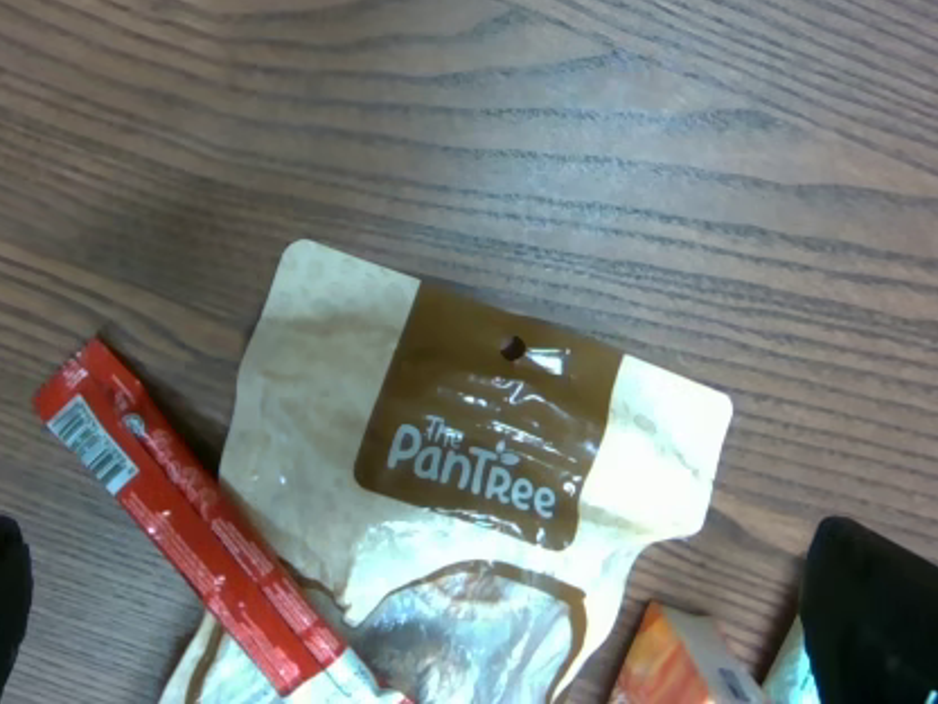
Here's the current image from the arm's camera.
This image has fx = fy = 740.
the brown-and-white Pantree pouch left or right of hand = right
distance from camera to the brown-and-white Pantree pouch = 22 centimetres
